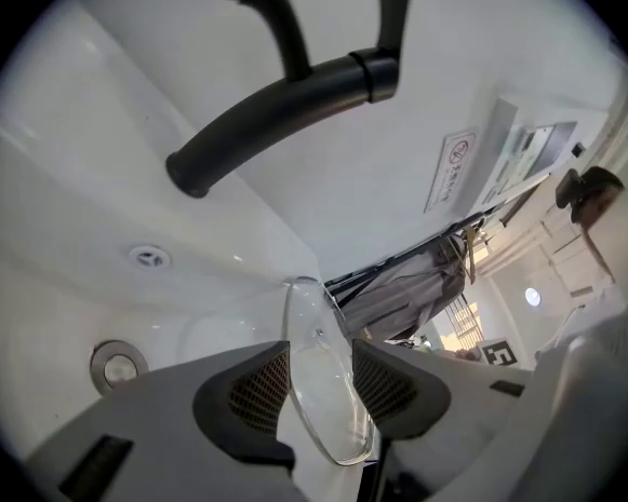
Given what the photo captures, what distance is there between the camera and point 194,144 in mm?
86

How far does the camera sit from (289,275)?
0.24 meters

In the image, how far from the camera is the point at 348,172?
246mm

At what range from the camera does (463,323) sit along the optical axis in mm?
3562

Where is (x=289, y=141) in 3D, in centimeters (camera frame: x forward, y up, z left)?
(17.9, 13.4, 3.1)

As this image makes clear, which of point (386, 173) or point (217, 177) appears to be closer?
point (217, 177)

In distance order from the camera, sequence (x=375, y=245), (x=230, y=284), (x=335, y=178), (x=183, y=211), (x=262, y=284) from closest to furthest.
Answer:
(x=183, y=211) < (x=230, y=284) < (x=262, y=284) < (x=335, y=178) < (x=375, y=245)

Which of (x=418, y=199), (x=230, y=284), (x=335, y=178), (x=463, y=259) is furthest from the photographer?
(x=463, y=259)

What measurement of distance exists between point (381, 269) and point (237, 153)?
0.57 metres

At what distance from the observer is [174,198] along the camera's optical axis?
94 millimetres

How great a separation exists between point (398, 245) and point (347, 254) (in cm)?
20.8

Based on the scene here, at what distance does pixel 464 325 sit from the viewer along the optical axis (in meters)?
3.52

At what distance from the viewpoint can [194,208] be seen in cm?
11.0

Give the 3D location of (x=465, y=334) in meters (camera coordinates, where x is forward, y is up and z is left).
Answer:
(3.400, -2.465, -4.527)

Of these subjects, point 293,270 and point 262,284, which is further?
point 293,270

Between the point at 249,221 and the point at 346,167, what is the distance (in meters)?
0.17

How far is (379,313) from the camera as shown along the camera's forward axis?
0.72 meters

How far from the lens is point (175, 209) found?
3.66 inches

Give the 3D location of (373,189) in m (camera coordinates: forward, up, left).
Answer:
(0.294, 0.120, -0.114)

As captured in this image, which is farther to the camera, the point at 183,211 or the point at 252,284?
the point at 252,284

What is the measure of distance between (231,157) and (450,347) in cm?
593.2

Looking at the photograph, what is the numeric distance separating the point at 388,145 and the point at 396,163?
0.05m

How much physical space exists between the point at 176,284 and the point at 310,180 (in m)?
0.21
